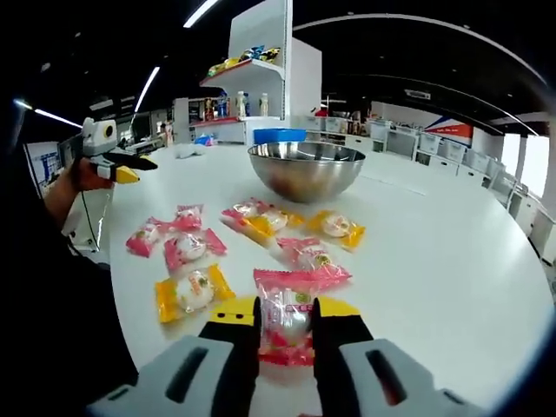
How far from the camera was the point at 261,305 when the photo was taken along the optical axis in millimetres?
97

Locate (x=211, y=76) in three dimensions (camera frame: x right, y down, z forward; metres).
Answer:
(-0.568, -1.018, 1.044)

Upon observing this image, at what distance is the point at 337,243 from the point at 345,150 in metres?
0.212

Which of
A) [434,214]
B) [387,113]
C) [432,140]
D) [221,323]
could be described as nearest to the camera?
[221,323]

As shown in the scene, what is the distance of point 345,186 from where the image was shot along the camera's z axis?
0.267 m

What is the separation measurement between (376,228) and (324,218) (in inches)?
3.37

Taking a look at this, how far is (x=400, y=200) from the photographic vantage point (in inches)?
13.50

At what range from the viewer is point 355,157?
12.28 inches

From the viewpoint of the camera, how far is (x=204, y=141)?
3.494ft

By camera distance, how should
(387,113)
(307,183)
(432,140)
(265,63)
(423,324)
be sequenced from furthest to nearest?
(387,113) → (432,140) → (265,63) → (307,183) → (423,324)

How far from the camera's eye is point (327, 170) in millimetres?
227

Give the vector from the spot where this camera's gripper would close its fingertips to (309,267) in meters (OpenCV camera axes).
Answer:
(0.011, -0.001, 0.038)

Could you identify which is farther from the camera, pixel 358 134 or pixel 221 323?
pixel 358 134

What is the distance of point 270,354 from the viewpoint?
0.078 metres

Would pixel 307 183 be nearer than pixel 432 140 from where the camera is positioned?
Yes

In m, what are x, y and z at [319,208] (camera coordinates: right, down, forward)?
(0.055, 0.000, 0.301)

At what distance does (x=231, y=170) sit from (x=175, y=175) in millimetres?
183

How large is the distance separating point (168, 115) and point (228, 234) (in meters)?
7.664

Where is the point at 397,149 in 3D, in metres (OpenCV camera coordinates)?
(1.379, -0.733, 1.884)

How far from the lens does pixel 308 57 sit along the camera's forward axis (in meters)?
2.483

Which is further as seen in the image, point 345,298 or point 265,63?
point 265,63

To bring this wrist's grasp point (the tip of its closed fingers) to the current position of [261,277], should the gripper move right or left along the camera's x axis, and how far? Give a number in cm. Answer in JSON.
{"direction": "left", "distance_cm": 2.8}

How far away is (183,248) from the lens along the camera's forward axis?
0.177 metres

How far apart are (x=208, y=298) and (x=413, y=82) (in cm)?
626.8

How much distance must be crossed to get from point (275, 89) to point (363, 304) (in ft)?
4.319

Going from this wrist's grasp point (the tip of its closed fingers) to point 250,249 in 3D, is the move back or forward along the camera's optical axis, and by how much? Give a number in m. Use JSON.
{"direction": "forward", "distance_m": 0.080}

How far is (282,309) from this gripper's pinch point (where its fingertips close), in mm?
35
